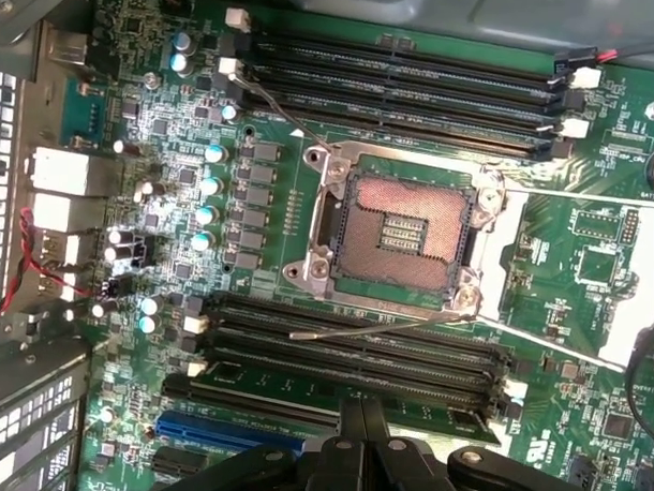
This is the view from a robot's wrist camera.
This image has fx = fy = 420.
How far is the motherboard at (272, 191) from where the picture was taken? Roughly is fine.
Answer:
About 201 mm.
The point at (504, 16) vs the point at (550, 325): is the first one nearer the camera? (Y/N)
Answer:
Y.
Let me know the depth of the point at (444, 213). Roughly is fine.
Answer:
About 197 mm.
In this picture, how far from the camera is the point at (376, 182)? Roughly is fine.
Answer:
About 198 mm.
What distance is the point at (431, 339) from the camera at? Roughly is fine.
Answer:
About 203 mm.
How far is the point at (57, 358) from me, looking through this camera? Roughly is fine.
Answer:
About 198 mm.
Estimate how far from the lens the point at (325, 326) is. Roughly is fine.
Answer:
About 206 mm.
